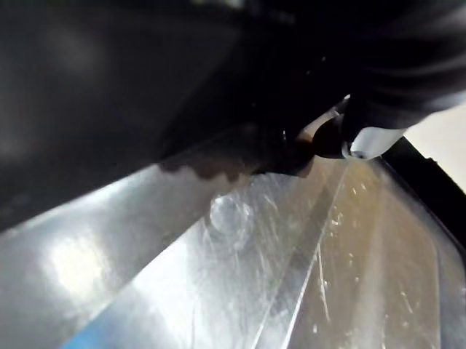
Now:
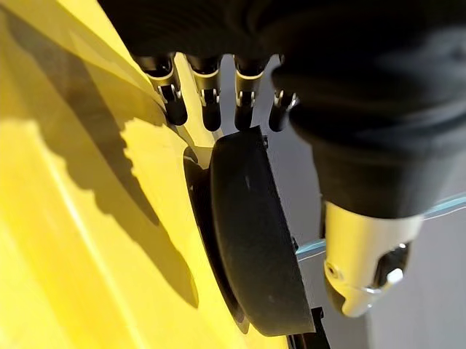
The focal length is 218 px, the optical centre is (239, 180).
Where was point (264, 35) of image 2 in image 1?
on the gripper
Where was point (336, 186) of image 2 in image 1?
on the gripper
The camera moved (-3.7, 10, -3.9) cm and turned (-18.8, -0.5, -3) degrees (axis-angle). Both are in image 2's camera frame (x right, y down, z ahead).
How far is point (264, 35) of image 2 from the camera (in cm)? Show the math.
Same point in image 1: it moves with the camera, so can't triangulate
Depth: about 5.5 cm
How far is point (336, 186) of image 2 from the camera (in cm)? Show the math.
Same point in image 1: it moves with the camera, so can't triangulate
Depth: about 6.4 cm
